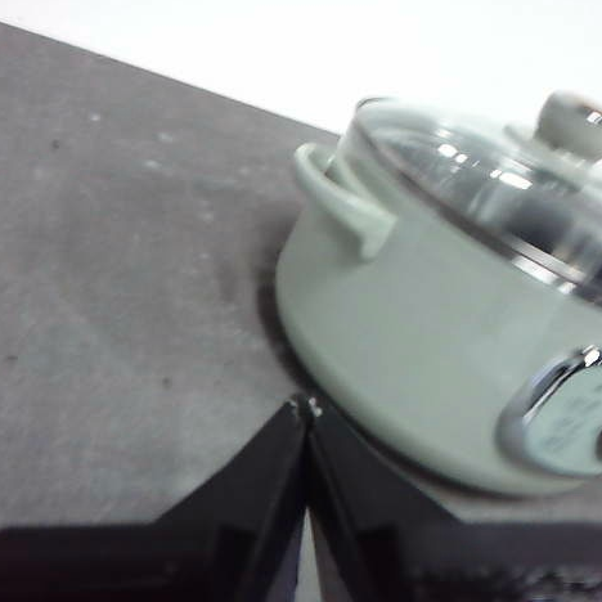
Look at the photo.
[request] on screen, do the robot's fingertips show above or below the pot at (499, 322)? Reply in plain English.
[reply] The robot's fingertips appear below the pot at (499, 322) in the photo.
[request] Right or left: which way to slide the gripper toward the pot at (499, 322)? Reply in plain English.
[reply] Right for the pot at (499, 322).
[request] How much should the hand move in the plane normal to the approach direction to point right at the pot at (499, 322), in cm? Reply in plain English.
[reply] Move the gripper 8.7 centimetres right and 3.2 centimetres down.
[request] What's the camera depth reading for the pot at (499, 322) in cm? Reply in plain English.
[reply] The depth is 26.1 centimetres.
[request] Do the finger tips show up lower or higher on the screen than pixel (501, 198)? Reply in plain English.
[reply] The finger tips are lower in the image.
